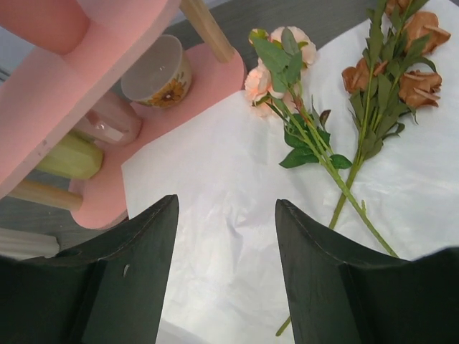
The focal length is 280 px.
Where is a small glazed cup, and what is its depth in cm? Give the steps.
Pixel: (156, 82)
Edge pixels: (138, 102), (184, 53)
Size in the image = √((184 − 138)² + (102 − 53)²) = 67 px
Real size ≈ 9.6 cm
Depth = focal length × real size ÷ size in the image = 280 × 9.6 ÷ 67 = 40.1 cm
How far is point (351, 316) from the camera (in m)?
0.061
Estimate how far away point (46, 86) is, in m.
0.328
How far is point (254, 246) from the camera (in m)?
0.350
